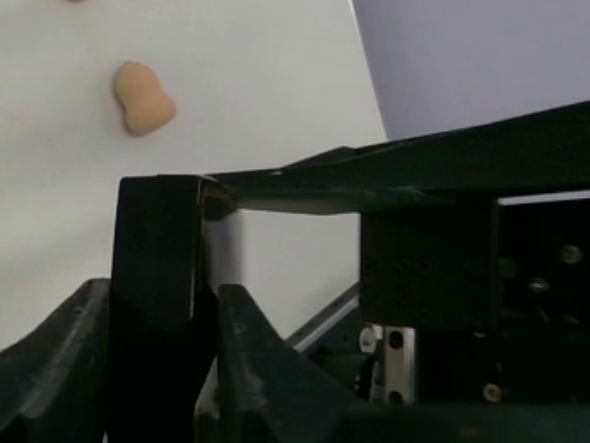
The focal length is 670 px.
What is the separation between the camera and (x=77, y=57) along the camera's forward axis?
472 millimetres

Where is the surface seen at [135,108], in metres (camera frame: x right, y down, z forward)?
(-0.118, -0.084, 0.485)

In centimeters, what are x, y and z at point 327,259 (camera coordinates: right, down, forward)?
(3.1, 3.8, 69.0)

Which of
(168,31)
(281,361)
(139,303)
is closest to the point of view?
(281,361)

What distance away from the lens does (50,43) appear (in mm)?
454

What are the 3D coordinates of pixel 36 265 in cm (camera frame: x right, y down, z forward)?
(-17.4, 3.0, 43.3)

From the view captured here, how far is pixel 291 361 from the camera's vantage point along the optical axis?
0.10 meters

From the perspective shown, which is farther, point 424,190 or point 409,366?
point 409,366

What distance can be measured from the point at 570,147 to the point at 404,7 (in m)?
0.66

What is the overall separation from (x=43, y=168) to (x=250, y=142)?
21.8cm

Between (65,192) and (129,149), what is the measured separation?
6.7 centimetres

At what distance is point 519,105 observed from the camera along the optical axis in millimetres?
761

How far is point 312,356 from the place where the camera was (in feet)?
2.10

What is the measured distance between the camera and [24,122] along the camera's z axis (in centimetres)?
43.4

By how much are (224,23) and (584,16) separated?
0.36 meters

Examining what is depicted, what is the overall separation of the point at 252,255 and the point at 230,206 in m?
0.44

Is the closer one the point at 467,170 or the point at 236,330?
the point at 236,330

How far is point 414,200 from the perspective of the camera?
0.19 metres

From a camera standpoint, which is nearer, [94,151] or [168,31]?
[94,151]

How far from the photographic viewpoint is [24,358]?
3.62 inches

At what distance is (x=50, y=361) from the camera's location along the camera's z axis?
9.1cm

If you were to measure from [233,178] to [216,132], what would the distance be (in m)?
0.41

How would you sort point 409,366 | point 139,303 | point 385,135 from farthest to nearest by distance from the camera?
point 385,135
point 409,366
point 139,303
